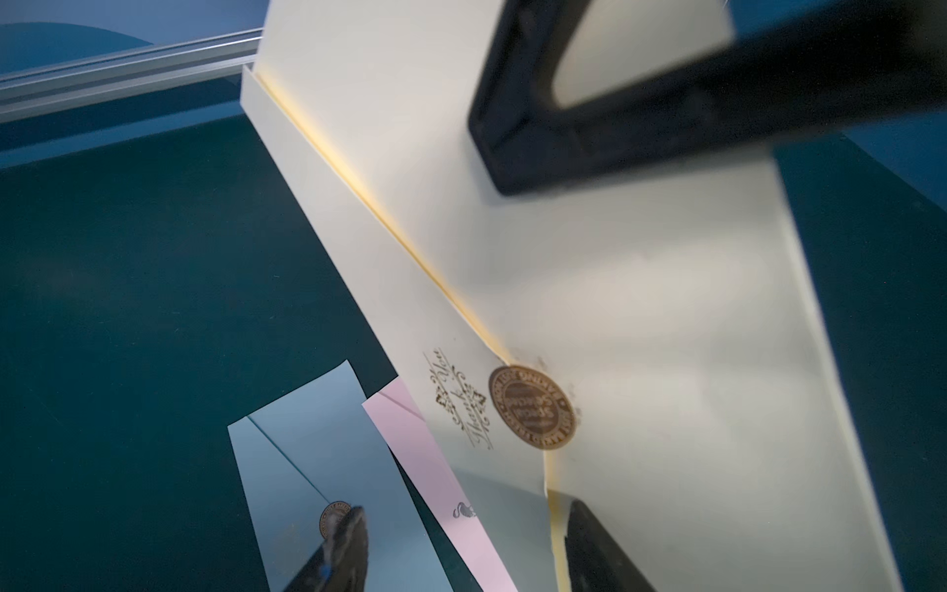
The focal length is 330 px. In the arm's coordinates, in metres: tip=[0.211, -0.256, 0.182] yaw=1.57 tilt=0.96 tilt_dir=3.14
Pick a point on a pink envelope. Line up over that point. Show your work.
Pink envelope: pixel (389, 405)
Going straight down, the gripper lands at: (467, 512)
Gap right in the picture ≈ -0.065 m
Gap up in the picture ≈ 0.075 m
Picture right, in the arm's axes = (cos(yaw), sin(yaw)) = (cos(1.57), sin(1.57)) = (0.001, 1.000)
Picture up, in the arm's axes = (-sin(yaw), cos(yaw)) = (-1.000, 0.001)
Move = gap right * picture right + gap up * picture up = -0.065 * (0.001, 1.000) + 0.075 * (-1.000, 0.001) = (-0.075, -0.065) m
New position = tip + move = (0.211, -0.256) + (-0.075, -0.065) = (0.136, -0.321) m
Length of the move = sqrt((-0.075)^2 + (-0.065)^2) = 0.099 m
Lined up already (within 0.02 m)? 0.099 >= 0.02, so no
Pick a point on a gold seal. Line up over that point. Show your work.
Gold seal: pixel (528, 412)
Going straight down, the gripper lands at: (467, 512)
Gap right in the picture ≈ 0.016 m
Gap up in the picture ≈ 0.021 m
Picture right, in the arm's axes = (cos(yaw), sin(yaw)) = (cos(1.57), sin(1.57)) = (0.001, 1.000)
Picture up, in the arm's axes = (-sin(yaw), cos(yaw)) = (-1.000, 0.001)
Move = gap right * picture right + gap up * picture up = 0.016 * (0.001, 1.000) + 0.021 * (-1.000, 0.001) = (-0.021, 0.016) m
New position = tip + move = (0.211, -0.256) + (-0.021, 0.016) = (0.190, -0.240) m
Length of the move = sqrt((-0.021)^2 + 0.016^2) = 0.026 m
Lined up already (within 0.02 m)? 0.026 >= 0.02, so no
